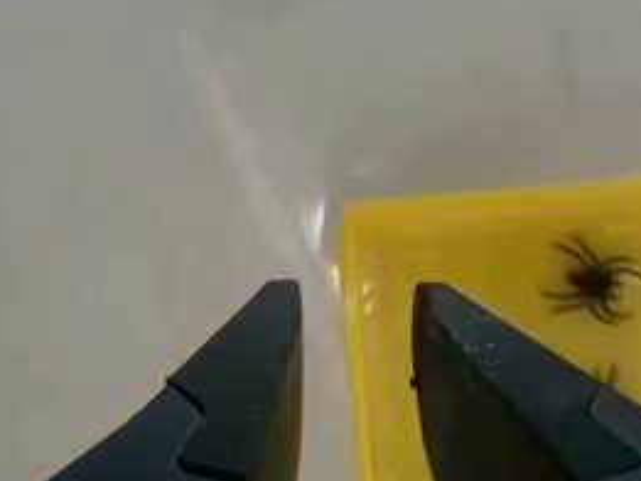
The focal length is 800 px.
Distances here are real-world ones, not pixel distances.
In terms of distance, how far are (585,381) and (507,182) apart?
0.687 feet

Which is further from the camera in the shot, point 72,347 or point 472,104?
point 72,347

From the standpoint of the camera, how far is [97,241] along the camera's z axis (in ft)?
1.01

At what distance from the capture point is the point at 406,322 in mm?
283

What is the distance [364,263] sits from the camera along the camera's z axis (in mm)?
262

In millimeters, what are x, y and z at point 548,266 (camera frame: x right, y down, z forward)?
(78, 9, 278)

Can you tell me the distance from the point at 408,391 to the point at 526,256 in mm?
63

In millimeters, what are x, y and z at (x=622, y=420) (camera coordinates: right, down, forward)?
(26, 15, 70)

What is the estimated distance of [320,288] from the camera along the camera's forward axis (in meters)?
0.30

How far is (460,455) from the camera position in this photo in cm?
8.9

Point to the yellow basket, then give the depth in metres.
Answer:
(551, 307), 0.280 metres

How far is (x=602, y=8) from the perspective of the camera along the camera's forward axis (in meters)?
0.27

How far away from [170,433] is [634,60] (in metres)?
0.25

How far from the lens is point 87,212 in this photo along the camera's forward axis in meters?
0.31

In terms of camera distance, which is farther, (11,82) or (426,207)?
(11,82)

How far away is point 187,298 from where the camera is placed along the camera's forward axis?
12.00 inches

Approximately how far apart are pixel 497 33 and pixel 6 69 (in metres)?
0.19

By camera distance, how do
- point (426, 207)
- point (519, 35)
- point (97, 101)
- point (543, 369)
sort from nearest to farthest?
point (543, 369) < point (426, 207) < point (519, 35) < point (97, 101)
